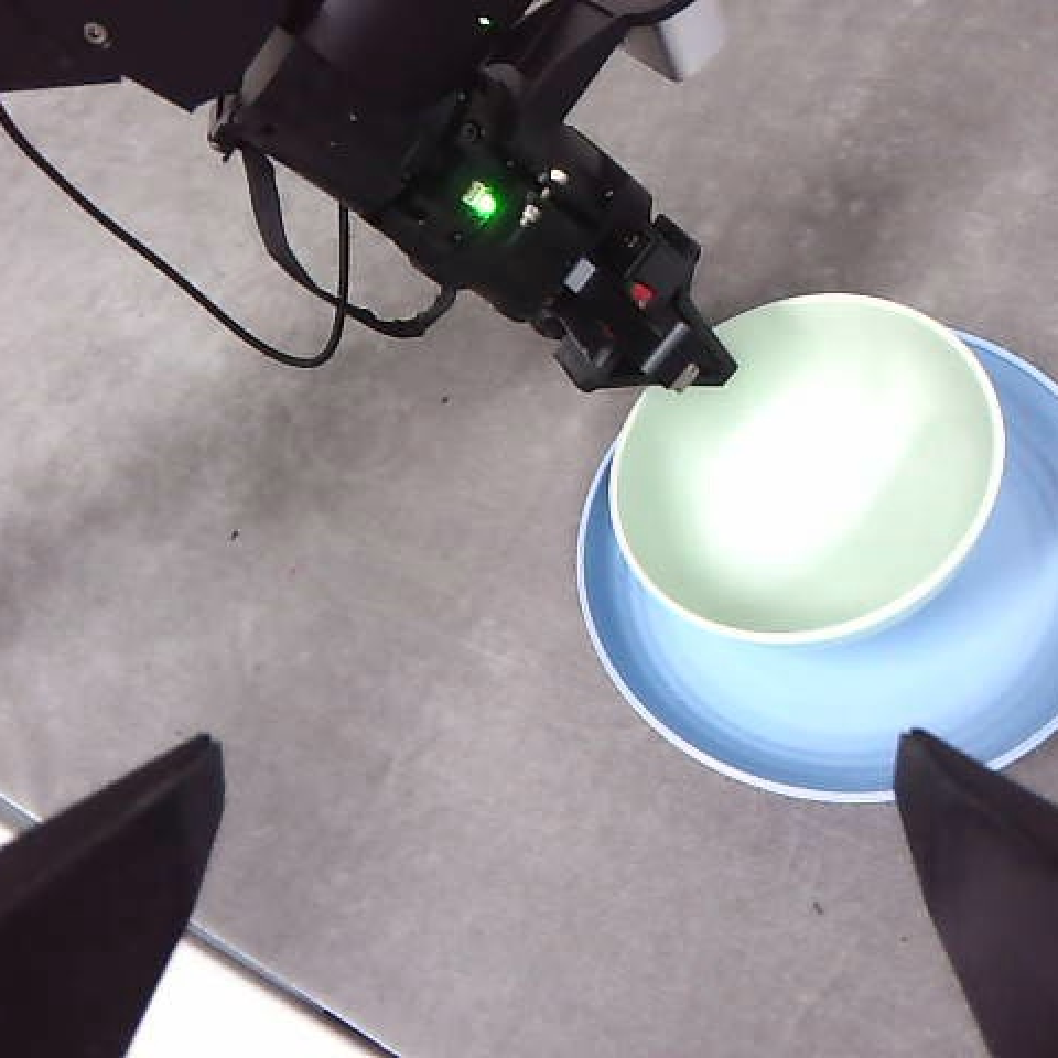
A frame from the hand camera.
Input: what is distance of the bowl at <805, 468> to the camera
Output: approximately 39.9 cm
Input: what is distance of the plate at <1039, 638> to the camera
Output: approximately 35.4 cm
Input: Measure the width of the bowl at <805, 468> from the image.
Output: approximately 13.9 cm
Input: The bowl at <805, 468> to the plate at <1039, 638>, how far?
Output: approximately 10.5 cm
